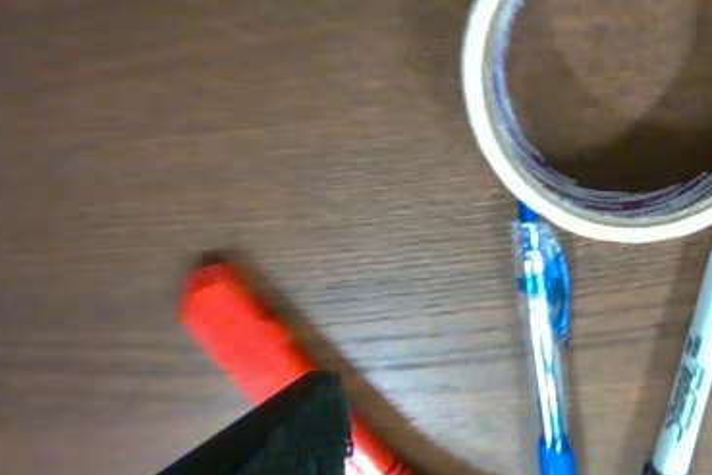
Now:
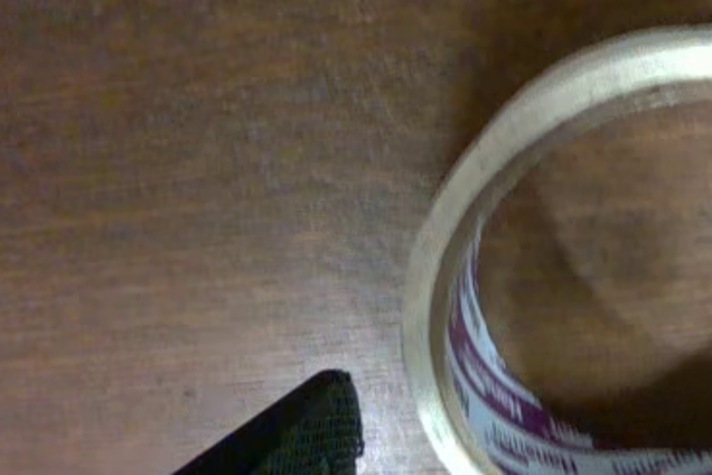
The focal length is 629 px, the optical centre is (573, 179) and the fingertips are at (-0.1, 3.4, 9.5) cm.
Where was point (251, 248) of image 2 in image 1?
[367, 53]
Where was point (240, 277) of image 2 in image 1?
[359, 72]
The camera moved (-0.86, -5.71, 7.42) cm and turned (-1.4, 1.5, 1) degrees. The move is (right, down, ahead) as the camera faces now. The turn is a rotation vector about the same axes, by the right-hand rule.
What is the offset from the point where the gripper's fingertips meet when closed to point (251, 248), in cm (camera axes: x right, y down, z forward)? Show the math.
Same point in image 1: (367, 53)
Lens distortion: small
With the camera's turn undone = (367, 53) rotated by (1.4, -1.5, -1) degrees = (345, 40)
Parallax in y = 40 - 248 = -208 px
Pixels from centre = 40 - 179 = -139 px
Depth = (focal length * move down - pixels from centre * move ahead) / parallax = (629 * (-5.71) - (-139) * 7.42) / (-208) = (-3591.59 - (-1031.38)) / (-208) = -2560.21 / (-208) = 12.3 cm
Right of the camera = (x - centre x) * depth / focal length = (251 - 573) * 12.3 / 629 = -6.3 cm
Down from the camera = (y - centre y) * depth / focal length = (248 - 179) * 12.3 / 629 = 1.3 cm
From the fingertips = (right, down, depth) - fingertips = (-6.3, 1.3, 12.3) - (-0.1, 3.4, 9.5) = (-6.2, -2.1, 2.8) cm
If I closed now, would that point be between the fingertips? no
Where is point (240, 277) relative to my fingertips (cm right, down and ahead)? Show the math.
Same point in image 1: (359, 72)
Lens distortion: small
With the camera's turn undone = (359, 72) rotated by (1.4, -1.5, -1) degrees = (337, 59)
Parallax in y = 59 - 277 = -218 px
Pixels from centre = 59 - 179 = -120 px
Depth = (focal length * move down - pixels from centre * move ahead) / parallax = (629 * (-5.71) - (-120) * 7.42) / (-218) = (-3591.59 - (-890.4)) / (-218) = -2701.19 / (-218) = 12.4 cm
Right of the camera = (x - centre x) * depth / focal length = (240 - 573) * 12.4 / 629 = -6.6 cm
Down from the camera = (y - centre y) * depth / focal length = (277 - 179) * 12.4 / 629 = 1.9 cm
From the fingertips = (right, down, depth) - fingertips = (-6.6, 1.9, 12.4) - (-0.1, 3.4, 9.5) = (-6.5, -1.5, 2.9) cm
If I closed now, would that point be between the fingertips? no
